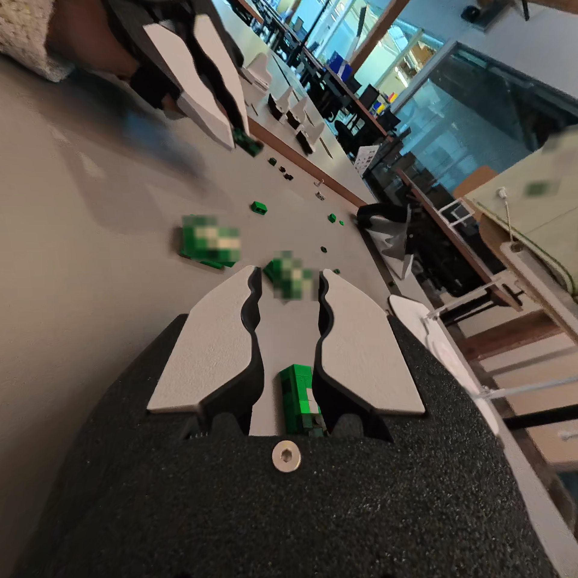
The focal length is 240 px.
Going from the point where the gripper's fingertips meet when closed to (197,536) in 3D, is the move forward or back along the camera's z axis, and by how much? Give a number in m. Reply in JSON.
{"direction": "back", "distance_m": 0.104}

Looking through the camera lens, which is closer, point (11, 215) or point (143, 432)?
point (143, 432)

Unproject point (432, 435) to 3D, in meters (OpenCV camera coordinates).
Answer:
(0.034, 0.034, 0.057)

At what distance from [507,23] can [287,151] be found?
5.76 metres

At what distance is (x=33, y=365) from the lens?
10.2 cm

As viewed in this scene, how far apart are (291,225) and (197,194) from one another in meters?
0.13

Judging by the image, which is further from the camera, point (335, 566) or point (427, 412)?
point (427, 412)

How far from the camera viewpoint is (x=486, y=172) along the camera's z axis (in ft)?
5.15

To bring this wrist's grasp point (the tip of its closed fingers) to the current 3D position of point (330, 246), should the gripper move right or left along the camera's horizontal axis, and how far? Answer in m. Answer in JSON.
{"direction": "right", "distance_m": 0.064}

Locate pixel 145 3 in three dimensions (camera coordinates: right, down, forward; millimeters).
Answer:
(-100, -198, 168)

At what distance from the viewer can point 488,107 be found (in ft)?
12.07

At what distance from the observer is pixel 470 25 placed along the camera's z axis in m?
3.97

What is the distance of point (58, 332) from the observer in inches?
4.47

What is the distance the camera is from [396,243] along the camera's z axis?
19.28 inches

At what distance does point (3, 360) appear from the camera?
0.10 m

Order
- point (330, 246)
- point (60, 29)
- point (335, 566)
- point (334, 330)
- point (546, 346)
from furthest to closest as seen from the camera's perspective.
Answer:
point (546, 346)
point (330, 246)
point (60, 29)
point (334, 330)
point (335, 566)

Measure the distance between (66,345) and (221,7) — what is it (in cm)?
135.0

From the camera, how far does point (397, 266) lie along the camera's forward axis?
535 mm

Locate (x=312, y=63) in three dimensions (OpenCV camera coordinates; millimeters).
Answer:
(342, -3354, 3600)

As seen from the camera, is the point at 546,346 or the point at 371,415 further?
the point at 546,346

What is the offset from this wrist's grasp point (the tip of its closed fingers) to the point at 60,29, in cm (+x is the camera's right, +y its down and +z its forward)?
(-16.9, -18.1, 3.5)

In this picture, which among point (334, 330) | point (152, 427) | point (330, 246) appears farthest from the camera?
point (330, 246)

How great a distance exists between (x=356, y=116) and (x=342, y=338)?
4345 mm

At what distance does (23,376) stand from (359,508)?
0.13 meters

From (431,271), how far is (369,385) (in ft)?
8.26

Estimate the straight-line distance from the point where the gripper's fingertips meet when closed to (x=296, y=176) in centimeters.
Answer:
35.5

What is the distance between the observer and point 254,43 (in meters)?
0.95
